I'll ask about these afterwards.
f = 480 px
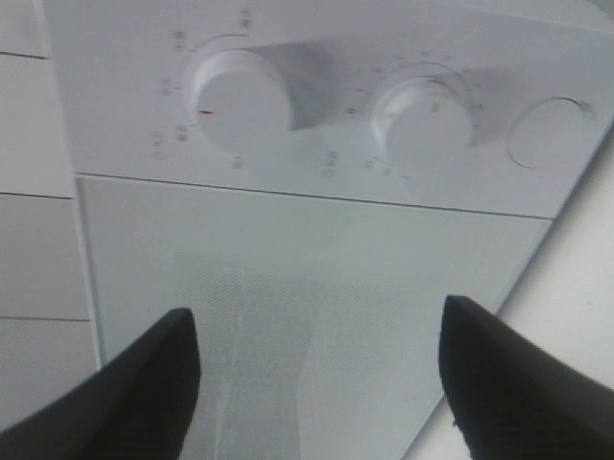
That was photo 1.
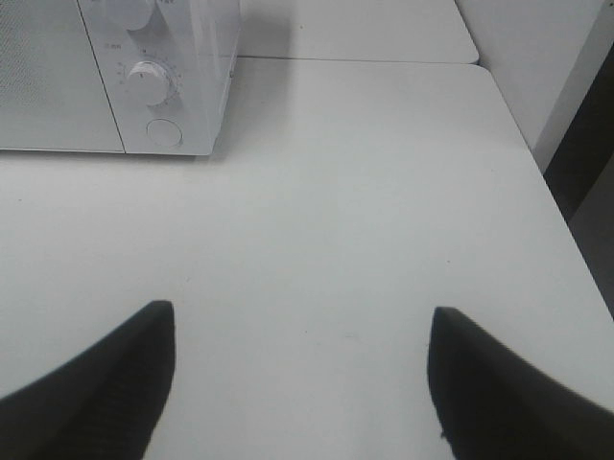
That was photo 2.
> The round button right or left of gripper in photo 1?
right
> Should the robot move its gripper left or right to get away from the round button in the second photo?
right
